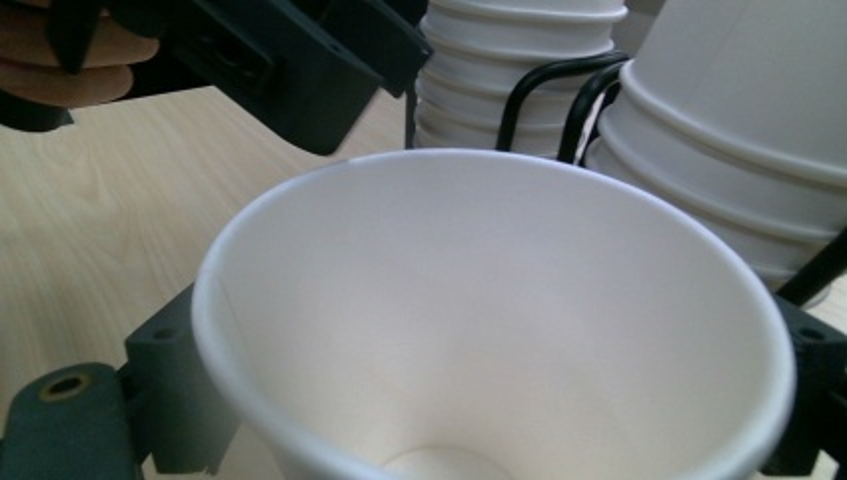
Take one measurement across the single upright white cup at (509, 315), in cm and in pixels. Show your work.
True span ≈ 8.2 cm
Edge pixels: (192, 315), (780, 315)
Span in pixels = 780 - 192 = 588 px
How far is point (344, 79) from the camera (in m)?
0.09
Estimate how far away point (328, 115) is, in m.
0.09
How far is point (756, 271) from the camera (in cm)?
12.0
